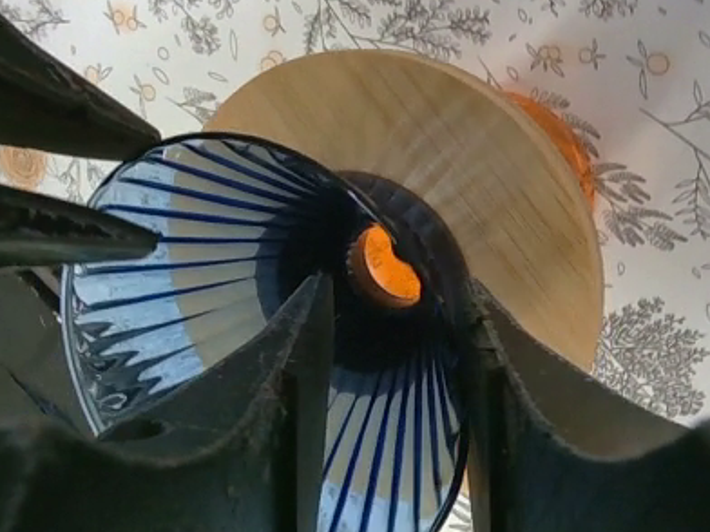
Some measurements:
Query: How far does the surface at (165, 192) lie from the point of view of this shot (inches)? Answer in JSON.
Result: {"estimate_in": 6.3}
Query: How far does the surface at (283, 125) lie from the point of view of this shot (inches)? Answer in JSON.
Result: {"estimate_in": 7.0}
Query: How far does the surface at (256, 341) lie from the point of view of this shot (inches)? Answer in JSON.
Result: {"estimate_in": 4.3}
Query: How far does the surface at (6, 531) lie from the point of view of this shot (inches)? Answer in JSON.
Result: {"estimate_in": 1.4}
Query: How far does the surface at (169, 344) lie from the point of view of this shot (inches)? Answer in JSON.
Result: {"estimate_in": 7.1}
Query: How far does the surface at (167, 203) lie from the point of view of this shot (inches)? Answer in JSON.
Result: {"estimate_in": 6.4}
